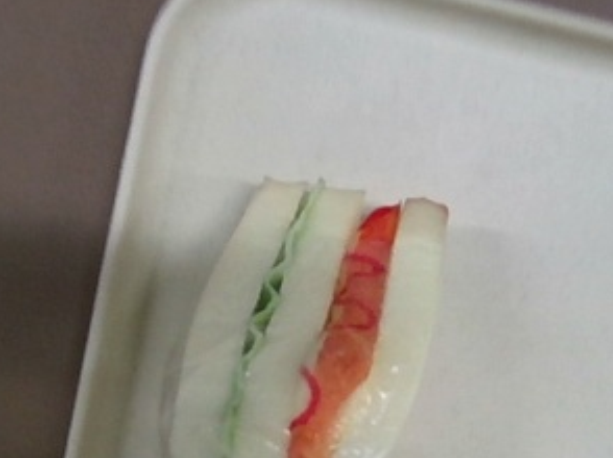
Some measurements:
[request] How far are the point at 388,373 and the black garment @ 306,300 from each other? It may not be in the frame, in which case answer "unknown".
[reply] unknown
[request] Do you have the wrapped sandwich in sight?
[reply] Yes
